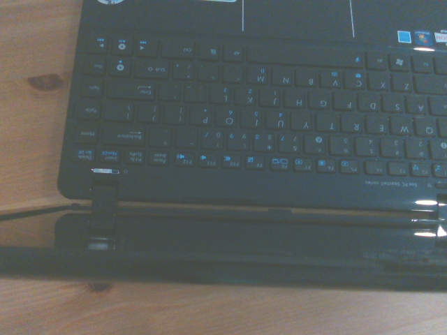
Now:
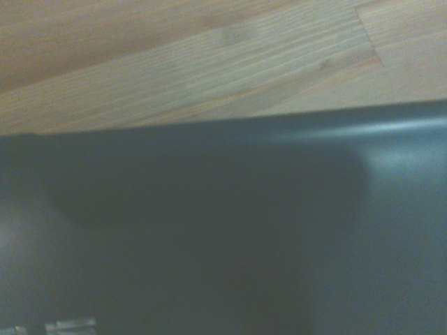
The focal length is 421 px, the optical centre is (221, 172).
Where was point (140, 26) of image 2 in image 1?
out of view
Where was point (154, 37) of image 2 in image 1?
out of view
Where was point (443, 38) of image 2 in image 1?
out of view
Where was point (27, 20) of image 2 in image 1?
out of view
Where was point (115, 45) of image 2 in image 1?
out of view
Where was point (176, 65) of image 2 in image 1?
out of view
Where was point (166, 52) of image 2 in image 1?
out of view
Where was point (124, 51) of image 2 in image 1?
out of view
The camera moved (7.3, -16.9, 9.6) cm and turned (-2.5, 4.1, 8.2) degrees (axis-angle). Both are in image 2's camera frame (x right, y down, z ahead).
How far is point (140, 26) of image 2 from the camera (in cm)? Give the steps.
Same point in image 1: out of view, so can't triangulate
Depth: about 26.8 cm
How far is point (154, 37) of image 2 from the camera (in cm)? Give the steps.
Same point in image 1: out of view, so can't triangulate
Depth: about 26.8 cm
